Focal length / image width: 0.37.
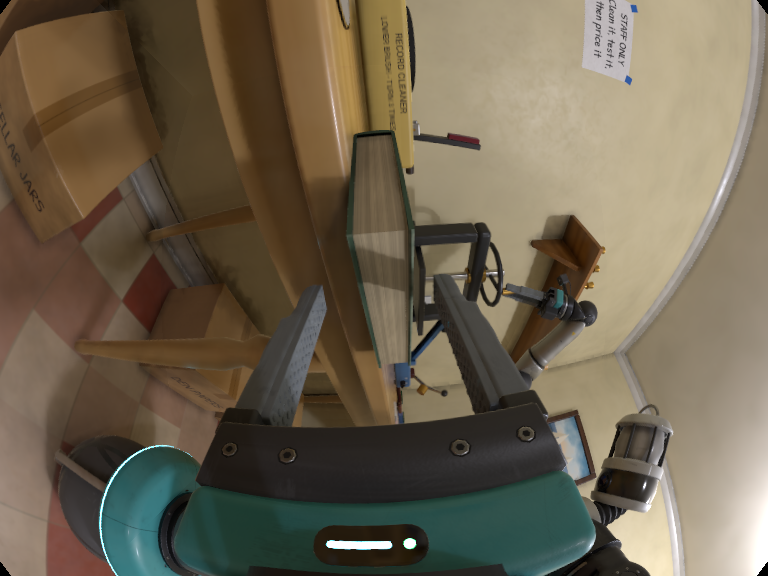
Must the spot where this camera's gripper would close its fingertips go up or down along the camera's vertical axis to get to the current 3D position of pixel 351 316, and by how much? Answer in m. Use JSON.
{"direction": "down", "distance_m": 0.021}

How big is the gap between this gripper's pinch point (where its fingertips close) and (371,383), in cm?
19.4

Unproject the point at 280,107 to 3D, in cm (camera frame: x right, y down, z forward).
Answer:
(-6.5, -11.4, 14.6)

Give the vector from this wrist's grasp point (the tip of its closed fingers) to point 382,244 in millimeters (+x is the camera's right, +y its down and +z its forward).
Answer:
(3, -23, -35)

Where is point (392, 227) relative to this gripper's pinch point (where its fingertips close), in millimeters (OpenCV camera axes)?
(7, -30, -41)

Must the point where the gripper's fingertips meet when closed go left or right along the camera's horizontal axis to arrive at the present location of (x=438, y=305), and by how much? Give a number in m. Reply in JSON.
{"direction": "right", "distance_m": 0.032}

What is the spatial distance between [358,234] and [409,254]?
0.088 ft

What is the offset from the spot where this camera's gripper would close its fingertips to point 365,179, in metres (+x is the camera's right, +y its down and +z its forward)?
(-0.007, -0.064, -0.015)

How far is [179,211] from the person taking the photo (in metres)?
0.76

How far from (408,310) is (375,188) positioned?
80 millimetres

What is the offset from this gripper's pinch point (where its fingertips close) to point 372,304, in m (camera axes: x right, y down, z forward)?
(-0.004, 0.008, 0.006)

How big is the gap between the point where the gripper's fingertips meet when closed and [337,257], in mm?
41

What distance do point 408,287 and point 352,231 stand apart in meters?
0.05

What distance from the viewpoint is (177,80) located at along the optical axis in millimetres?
469

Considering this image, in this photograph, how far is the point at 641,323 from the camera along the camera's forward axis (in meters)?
1.41

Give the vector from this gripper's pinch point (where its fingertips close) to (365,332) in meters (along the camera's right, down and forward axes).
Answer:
(-0.013, 0.037, 0.081)

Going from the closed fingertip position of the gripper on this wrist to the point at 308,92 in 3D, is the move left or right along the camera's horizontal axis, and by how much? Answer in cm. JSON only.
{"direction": "left", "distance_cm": 3.3}

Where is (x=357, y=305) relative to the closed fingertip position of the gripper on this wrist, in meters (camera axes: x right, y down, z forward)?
(-0.018, 0.011, 0.055)

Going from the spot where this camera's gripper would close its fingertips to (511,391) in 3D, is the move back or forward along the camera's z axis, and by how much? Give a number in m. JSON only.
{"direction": "back", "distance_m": 0.093}

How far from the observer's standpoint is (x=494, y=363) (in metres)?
0.09
